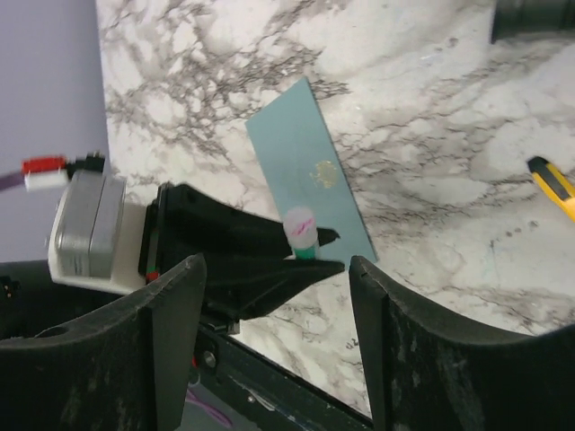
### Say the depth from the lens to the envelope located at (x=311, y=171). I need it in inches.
~16.3 inches

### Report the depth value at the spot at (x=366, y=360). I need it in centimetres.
~11.9 centimetres

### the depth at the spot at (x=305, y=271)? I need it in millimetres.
~240 millimetres

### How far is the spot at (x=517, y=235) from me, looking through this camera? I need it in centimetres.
~29.4 centimetres

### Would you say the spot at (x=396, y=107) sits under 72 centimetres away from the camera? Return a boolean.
True

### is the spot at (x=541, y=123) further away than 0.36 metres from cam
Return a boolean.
False

